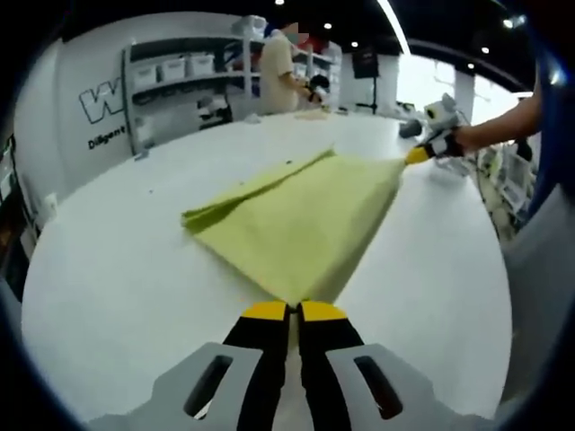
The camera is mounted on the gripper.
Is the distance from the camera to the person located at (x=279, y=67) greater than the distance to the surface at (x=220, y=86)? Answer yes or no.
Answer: No.
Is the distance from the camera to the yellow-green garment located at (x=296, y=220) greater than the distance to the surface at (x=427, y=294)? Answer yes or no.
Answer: Yes.
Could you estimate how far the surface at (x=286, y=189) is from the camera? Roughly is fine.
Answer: 27 cm.
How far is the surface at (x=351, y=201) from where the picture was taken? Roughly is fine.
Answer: 24 cm.
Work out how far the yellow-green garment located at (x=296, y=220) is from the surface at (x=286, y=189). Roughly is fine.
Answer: 8 cm.
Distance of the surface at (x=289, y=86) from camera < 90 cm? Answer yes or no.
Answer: No.
